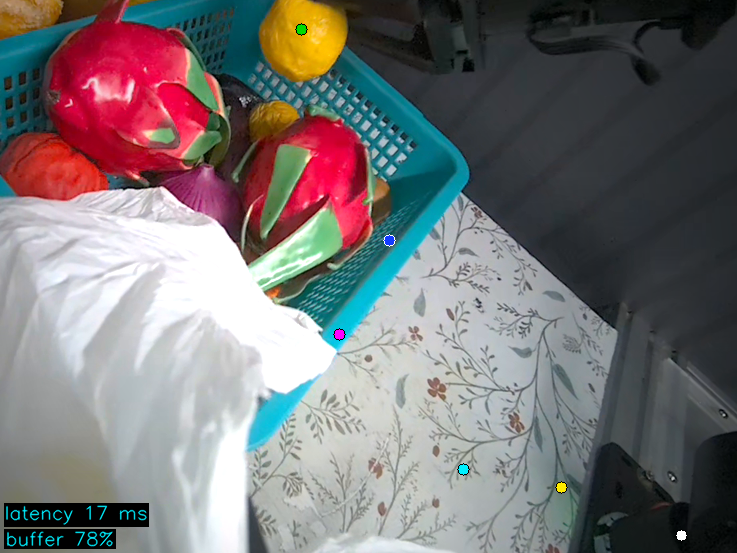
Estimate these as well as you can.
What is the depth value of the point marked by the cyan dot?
around 46.2 cm

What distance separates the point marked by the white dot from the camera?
around 45.4 cm

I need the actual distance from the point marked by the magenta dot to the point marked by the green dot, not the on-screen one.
around 17.9 cm

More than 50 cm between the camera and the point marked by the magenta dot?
nope

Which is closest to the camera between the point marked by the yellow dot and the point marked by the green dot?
the point marked by the green dot

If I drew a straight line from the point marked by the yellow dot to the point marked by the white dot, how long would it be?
around 8.2 cm

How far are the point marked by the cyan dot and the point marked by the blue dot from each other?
around 17.9 cm

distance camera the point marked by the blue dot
around 40.5 cm

